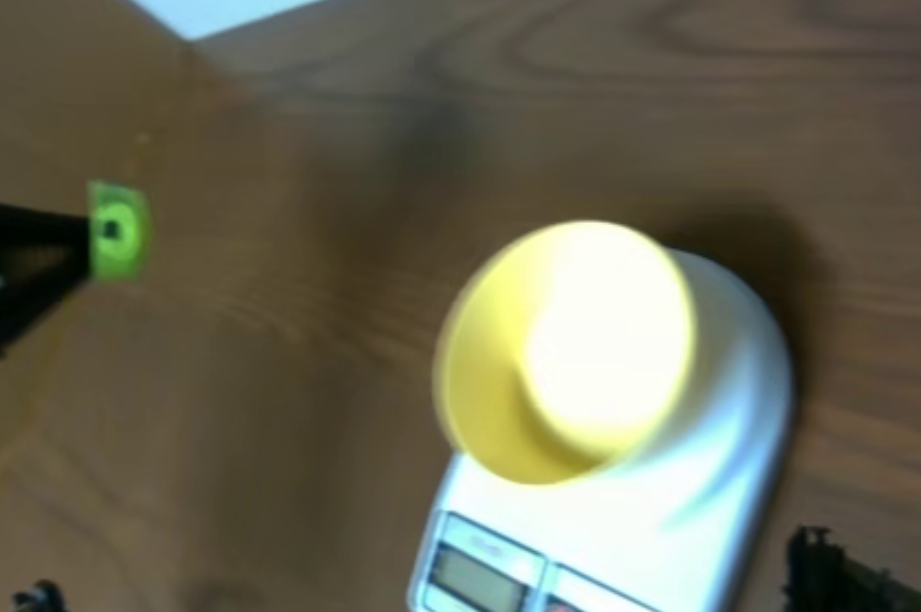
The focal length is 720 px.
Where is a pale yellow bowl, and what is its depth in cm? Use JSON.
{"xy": [562, 362], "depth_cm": 34.8}
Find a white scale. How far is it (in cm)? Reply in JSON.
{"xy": [578, 571], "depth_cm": 33.2}
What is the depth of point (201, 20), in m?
0.88
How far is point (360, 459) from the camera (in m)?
0.48
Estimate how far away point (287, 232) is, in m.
0.63
